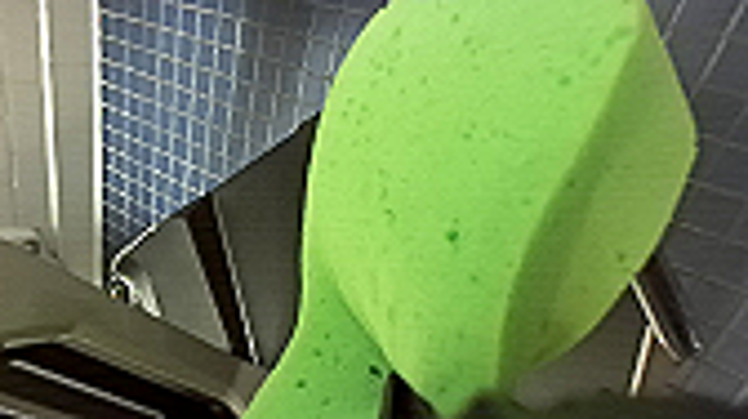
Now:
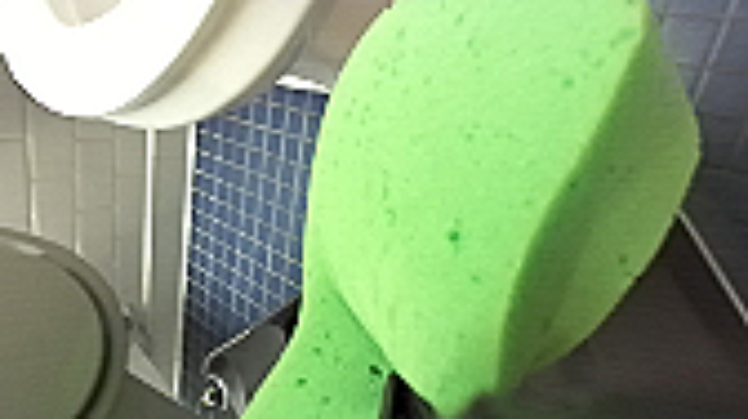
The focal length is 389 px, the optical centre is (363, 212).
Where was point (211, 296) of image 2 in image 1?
[131, 220]
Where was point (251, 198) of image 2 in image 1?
[166, 112]
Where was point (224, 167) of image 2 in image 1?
[135, 78]
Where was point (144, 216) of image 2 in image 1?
[45, 130]
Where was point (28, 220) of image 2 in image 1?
out of view
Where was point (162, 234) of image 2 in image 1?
[69, 152]
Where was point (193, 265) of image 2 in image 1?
[108, 187]
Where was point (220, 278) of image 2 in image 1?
[137, 200]
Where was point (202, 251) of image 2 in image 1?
[116, 171]
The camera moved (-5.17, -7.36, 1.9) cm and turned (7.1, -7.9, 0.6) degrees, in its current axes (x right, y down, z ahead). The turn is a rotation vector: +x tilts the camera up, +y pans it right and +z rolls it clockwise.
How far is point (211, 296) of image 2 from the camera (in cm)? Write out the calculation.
Same point in image 1: (131, 220)
Lens distortion: small
Without the rotation = (131, 220) rotated by (-7.1, 7.9, -0.6) degrees = (197, 268)
Parallax in y = 268 − 296 = -28 px
Pixels from centre = 268 − 212 = 56 px
Depth = (focal length × move down − pixels from centre × move ahead) / parallax = (389 × (-7.36) − 56 × 1.9) / (-28) = (-2863.04 − 106.4) / (-28) = -2969.44 / (-28) = 106.1 cm
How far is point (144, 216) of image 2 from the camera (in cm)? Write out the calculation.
Same point in image 1: (45, 130)
Lens distortion: small
Without the rotation = (45, 130) rotated by (-7.1, 7.9, -0.6) degrees = (130, 187)
Parallax in y = 187 − 216 = -29 px
Pixels from centre = 187 − 212 = -25 px
Depth = (focal length × move down − pixels from centre × move ahead) / parallax = (389 × (-7.36) − (-25) × 1.9) / (-29) = (-2863.04 − (-47.5)) / (-29) = -2815.54 / (-29) = 97.1 cm
